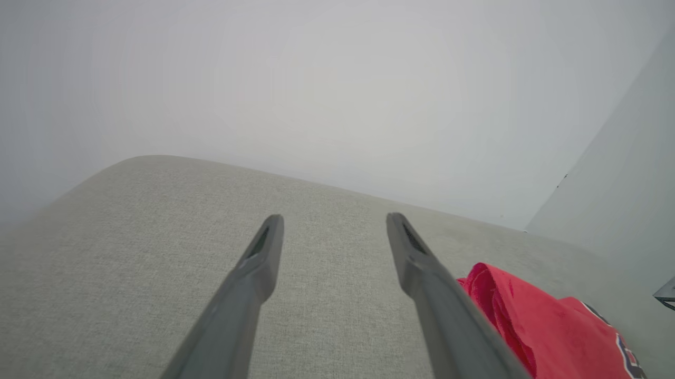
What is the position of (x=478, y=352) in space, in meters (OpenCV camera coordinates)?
(0.030, 0.036, 0.054)

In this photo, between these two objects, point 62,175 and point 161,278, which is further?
point 62,175

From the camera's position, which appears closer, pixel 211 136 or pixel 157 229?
pixel 157 229

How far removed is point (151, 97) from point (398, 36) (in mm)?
551

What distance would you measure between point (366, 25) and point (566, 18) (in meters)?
0.437

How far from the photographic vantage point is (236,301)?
7.4 centimetres

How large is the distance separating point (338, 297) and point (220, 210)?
0.192m

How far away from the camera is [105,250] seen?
25.3cm

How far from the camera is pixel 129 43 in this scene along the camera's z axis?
20.03 inches

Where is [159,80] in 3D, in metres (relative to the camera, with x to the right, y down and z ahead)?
(-0.382, -0.223, 0.549)

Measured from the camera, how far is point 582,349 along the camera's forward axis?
0.219 meters

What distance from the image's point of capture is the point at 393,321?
26.2cm

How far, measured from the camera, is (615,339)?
0.745ft

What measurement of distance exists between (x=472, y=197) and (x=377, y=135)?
354 millimetres

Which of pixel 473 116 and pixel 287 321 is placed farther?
pixel 473 116

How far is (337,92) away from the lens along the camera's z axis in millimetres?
586

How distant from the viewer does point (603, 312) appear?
1.106ft

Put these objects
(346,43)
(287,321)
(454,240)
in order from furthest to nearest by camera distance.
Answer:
1. (346,43)
2. (454,240)
3. (287,321)

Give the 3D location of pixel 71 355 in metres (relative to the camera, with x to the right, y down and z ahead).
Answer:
(-0.188, 0.122, 0.172)

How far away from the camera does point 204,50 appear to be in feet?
1.731

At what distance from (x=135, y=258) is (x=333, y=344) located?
8.23 inches

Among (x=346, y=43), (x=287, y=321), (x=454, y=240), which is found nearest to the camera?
(x=287, y=321)

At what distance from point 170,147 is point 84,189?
0.312m
